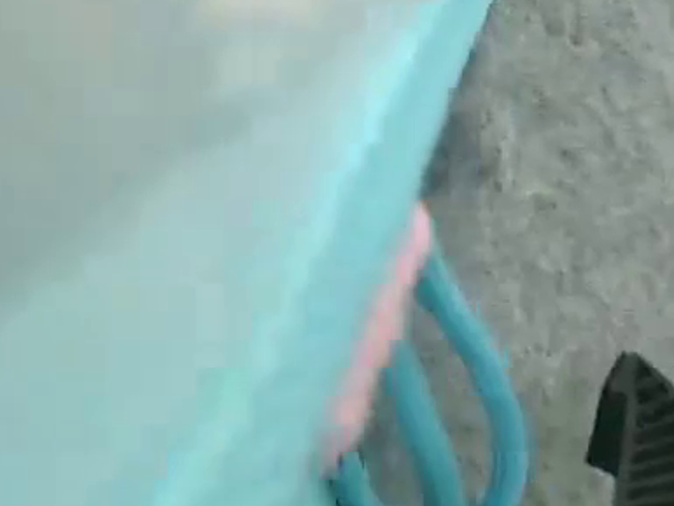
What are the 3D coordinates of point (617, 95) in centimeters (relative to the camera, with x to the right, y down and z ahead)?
(7.8, -4.4, 21.4)

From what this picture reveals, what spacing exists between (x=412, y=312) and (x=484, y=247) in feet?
0.09

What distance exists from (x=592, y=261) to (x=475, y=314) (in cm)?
4.2

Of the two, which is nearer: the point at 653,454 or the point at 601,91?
the point at 653,454

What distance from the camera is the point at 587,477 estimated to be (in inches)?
7.14

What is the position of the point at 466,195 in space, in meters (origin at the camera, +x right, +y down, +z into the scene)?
(0.030, -0.013, 0.180)

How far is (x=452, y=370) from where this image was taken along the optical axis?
0.17 metres

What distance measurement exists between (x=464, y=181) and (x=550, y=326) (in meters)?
0.04

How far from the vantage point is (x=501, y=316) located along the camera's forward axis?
17.8 centimetres

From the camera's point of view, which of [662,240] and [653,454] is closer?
[653,454]

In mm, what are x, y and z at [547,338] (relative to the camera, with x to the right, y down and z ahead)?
(50, 20, 183)

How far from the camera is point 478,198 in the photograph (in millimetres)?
182

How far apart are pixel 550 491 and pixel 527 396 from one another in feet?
0.07

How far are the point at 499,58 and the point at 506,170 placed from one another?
30mm

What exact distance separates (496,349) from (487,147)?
0.157 ft

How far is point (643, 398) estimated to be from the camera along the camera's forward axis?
113 mm

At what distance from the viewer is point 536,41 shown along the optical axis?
0.20 m

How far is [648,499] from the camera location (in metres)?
0.09

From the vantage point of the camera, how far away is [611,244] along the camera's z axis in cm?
20.1

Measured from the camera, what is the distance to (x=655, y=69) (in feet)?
0.74
